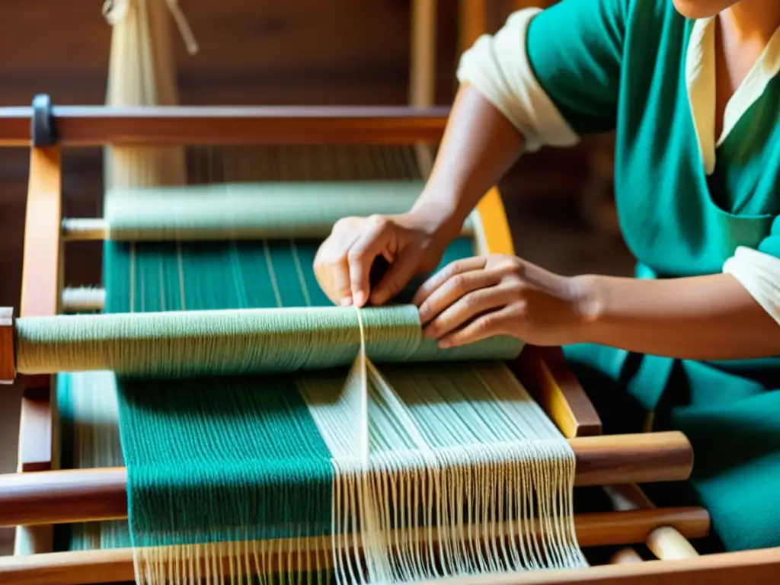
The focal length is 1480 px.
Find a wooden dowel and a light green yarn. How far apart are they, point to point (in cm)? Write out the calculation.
Wooden dowel: at (183, 233), depth ≈ 164.0 cm
Light green yarn: at (234, 340), depth ≈ 136.8 cm
Offset in the image plane ≈ 13.9 cm
Depth offset = 164.0 - 136.8 = 27.2 cm
Straight-line distance = √(offset in the image plane² + depth offset²) = √(13.9² + 27.2²) = 30.5 cm
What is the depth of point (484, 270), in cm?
141.2
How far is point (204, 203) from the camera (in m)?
1.684
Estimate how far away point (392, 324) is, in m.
1.402
